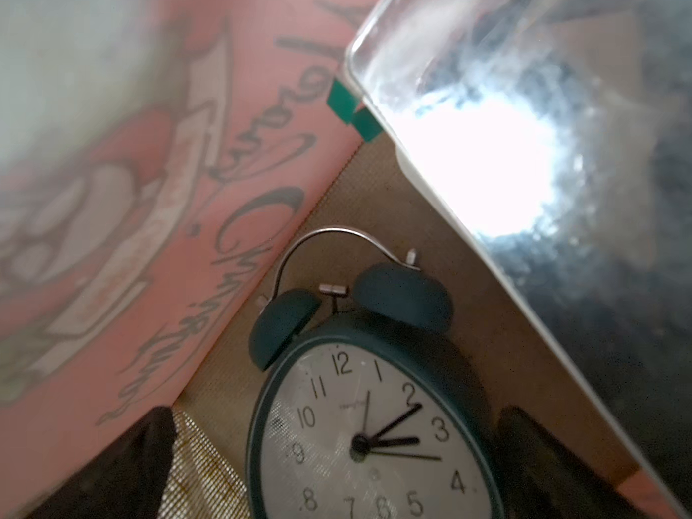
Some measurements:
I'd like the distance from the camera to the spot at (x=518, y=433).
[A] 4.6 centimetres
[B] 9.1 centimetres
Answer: [B] 9.1 centimetres
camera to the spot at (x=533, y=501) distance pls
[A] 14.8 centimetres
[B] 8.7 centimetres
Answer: [B] 8.7 centimetres
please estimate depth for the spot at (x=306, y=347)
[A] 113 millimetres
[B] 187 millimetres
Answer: [A] 113 millimetres
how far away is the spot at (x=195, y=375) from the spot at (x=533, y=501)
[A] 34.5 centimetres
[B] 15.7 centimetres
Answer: [B] 15.7 centimetres
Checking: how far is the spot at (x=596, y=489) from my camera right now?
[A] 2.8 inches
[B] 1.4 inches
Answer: [A] 2.8 inches
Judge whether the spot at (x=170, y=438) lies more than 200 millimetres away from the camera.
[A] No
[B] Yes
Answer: [A] No
